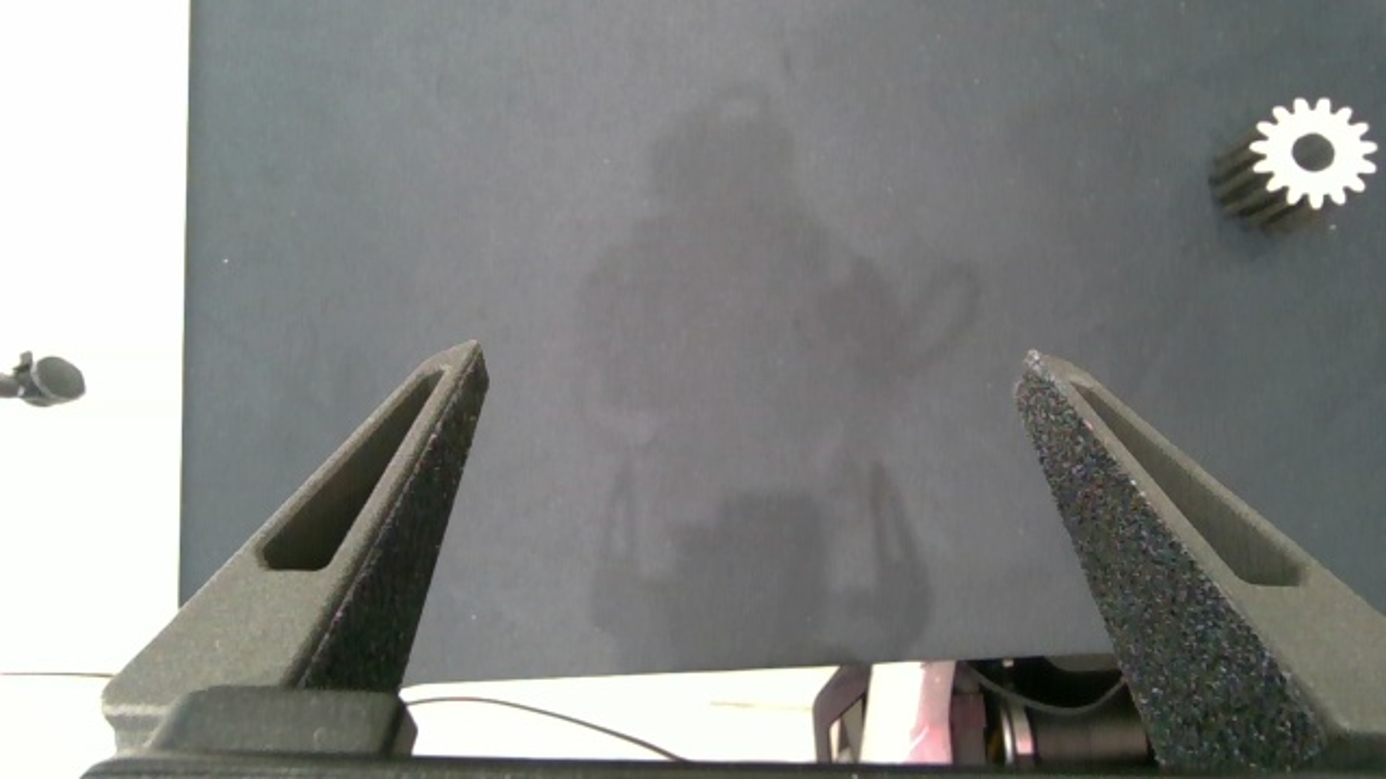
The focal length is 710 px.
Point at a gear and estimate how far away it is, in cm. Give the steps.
Location: (1296, 165)
Opposite edges: (1275, 109), (1309, 212)
Span in pixels = √((1309 - 1275)² + (212 - 109)²) = 108 px
True span ≈ 4.0 cm
Distance = focal length · true span / span in pixels = 710 · 4.0 / 108 = 26.3 cm
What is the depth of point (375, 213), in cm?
31.2
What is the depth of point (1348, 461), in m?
0.266
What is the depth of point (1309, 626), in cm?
7.1
